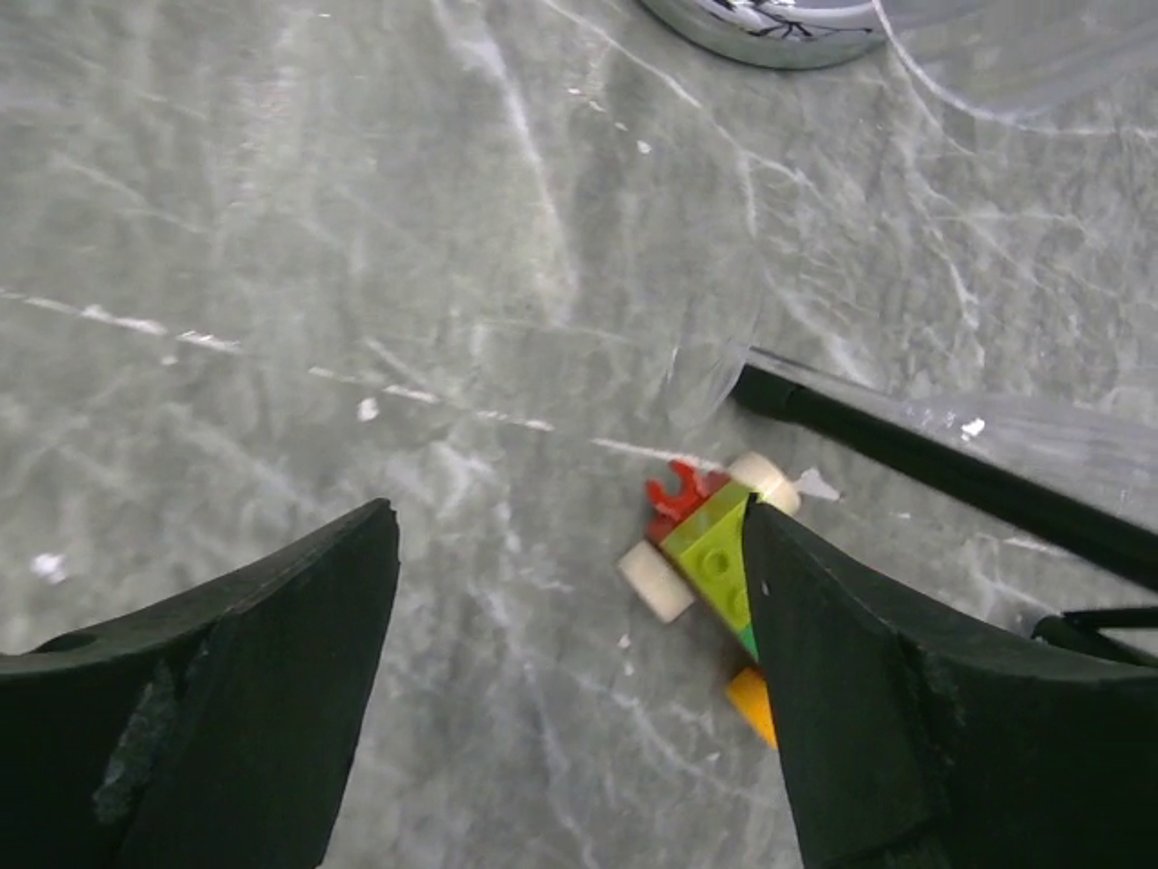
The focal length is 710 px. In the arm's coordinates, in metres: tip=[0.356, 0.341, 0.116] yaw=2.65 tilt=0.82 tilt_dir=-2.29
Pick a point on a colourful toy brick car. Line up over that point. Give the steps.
Colourful toy brick car: pixel (693, 551)
Where the gripper would land: (514, 463)
Gap right in the picture: about 0.048 m
Gap up in the picture: about -0.022 m
Picture right, in the arm's axes = (cos(yaw), sin(yaw)) = (cos(2.65), sin(2.65)) = (-0.882, 0.472)
Picture up, in the arm's axes = (-sin(yaw), cos(yaw)) = (-0.472, -0.882)
Move = gap right * picture right + gap up * picture up = 0.048 * (-0.882, 0.472) + (-0.022) * (-0.472, -0.882) = (-0.032, 0.042) m
New position = tip + move = (0.356, 0.341) + (-0.032, 0.042) = (0.324, 0.383) m
Distance to move = sqrt((-0.032)^2 + 0.042^2) = 0.053 m
Lined up before moving (within 0.02 m)? 0.053 >= 0.02, so no
